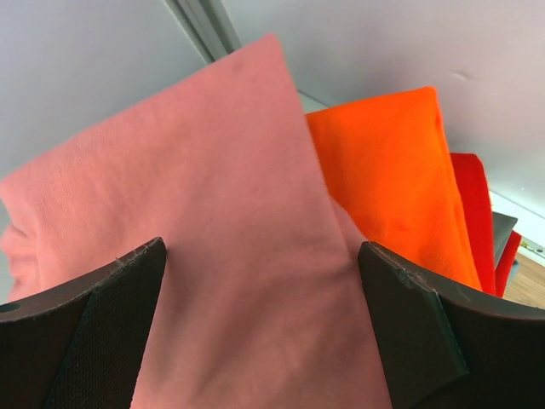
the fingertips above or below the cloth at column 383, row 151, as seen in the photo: Below.
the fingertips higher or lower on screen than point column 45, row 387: Higher.
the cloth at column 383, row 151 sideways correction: 2.3 in right.
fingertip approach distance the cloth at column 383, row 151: 1.7 in.
